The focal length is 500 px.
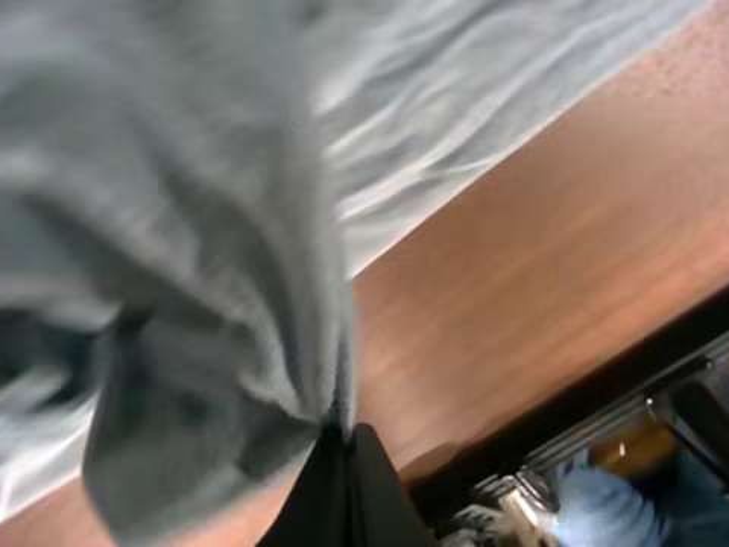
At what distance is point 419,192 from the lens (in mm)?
151

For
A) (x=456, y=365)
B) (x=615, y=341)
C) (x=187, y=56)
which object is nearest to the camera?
(x=187, y=56)

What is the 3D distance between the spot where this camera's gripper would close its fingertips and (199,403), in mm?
63

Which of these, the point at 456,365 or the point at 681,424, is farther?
the point at 681,424

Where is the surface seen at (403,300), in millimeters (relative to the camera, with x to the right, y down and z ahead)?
(15, 10, 192)

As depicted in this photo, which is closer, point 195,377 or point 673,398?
point 195,377

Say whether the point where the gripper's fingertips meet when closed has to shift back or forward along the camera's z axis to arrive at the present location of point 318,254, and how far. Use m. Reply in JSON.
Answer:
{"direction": "forward", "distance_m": 0.038}

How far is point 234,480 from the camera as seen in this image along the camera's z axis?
0.138 metres

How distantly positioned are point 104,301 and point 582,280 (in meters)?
0.196

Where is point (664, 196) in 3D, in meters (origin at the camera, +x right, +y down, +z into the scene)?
(0.123, -0.031, 0.203)

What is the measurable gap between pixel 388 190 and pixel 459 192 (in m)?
0.025

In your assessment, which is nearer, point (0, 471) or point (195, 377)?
point (195, 377)

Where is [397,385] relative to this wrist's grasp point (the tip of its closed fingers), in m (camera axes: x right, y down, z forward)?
(0.019, 0.020, 0.142)

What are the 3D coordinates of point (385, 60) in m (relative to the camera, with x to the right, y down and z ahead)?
(0.005, -0.051, 0.118)

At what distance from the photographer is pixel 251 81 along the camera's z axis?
0.367ft

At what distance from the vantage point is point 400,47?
117 mm

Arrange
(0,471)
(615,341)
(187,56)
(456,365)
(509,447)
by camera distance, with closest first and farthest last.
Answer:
(187,56), (0,471), (456,365), (615,341), (509,447)

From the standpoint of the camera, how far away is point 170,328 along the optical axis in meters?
0.141

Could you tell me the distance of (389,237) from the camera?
0.528ft

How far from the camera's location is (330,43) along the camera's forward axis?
11.1 centimetres

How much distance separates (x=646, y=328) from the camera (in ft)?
0.956

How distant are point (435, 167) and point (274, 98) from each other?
0.173 ft

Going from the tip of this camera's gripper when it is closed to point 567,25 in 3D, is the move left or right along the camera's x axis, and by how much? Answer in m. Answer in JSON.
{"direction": "right", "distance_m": 0.055}

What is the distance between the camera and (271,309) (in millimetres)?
134

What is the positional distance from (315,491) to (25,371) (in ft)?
0.386

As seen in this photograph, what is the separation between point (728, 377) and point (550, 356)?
0.135 metres

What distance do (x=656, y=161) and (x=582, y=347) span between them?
12.5cm
